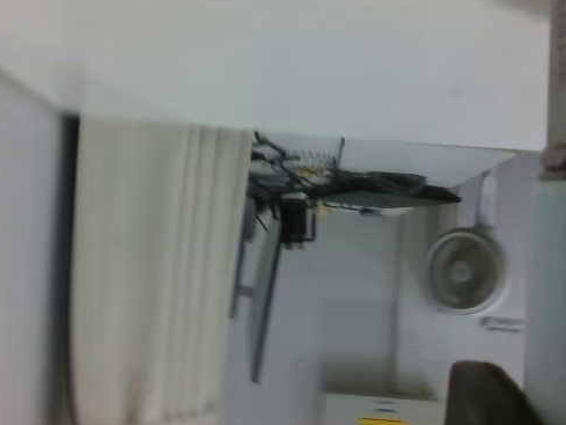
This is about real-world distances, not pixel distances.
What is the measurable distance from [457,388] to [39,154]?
2.078ft

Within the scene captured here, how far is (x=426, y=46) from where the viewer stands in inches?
17.89

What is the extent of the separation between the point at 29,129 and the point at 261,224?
1.58 meters

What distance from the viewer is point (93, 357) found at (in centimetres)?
73.6

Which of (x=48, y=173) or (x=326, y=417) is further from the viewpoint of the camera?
(x=326, y=417)

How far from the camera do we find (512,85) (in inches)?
20.76

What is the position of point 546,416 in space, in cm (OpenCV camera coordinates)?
(3.9, 3.0, 10.7)

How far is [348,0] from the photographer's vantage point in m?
0.39

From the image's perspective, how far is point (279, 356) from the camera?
356.4 centimetres

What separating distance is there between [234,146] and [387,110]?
0.722ft

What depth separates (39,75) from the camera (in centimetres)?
59.5

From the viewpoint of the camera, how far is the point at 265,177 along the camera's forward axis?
1865 millimetres

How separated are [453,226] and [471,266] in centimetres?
22.2

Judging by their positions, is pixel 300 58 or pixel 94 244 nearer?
pixel 300 58

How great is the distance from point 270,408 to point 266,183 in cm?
192.8

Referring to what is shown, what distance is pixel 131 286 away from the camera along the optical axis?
73.1 centimetres

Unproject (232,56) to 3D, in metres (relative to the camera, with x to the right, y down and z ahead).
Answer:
(-0.036, -0.111, 0.500)

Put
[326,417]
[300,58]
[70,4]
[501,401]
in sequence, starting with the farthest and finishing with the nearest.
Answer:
1. [326,417]
2. [300,58]
3. [70,4]
4. [501,401]

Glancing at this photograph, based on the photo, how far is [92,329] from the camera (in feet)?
2.40

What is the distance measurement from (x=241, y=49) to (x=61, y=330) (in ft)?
1.48

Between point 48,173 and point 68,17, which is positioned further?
point 48,173

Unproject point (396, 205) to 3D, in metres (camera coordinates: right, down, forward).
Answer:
(0.343, -0.021, 2.157)

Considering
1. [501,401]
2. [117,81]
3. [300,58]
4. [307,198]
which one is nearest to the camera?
[501,401]
